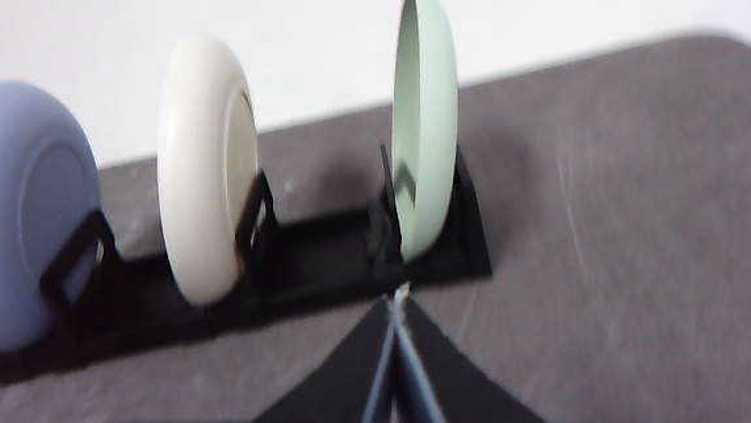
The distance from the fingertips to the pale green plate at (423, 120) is 21.5 centimeters.
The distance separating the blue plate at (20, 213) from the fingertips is 35.8 centimeters.
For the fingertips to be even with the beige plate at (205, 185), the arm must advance 21.6 centimeters.
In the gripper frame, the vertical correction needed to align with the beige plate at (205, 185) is 4.8 centimeters down.
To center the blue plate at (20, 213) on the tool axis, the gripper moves 24.8 centimeters left and 7.9 centimeters down.
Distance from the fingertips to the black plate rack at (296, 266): 36.7 centimeters.
